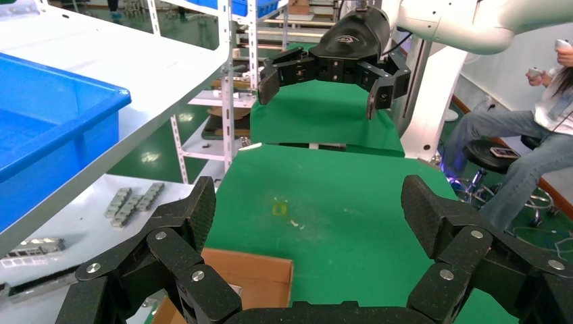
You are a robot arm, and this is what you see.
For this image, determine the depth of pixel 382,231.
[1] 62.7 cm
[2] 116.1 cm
1
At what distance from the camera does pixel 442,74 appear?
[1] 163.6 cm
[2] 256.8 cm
1
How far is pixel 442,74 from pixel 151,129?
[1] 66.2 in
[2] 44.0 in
1
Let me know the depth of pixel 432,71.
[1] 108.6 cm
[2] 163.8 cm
2
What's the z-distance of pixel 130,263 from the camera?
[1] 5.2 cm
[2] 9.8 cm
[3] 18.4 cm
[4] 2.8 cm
2
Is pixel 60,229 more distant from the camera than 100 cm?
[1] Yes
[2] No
2
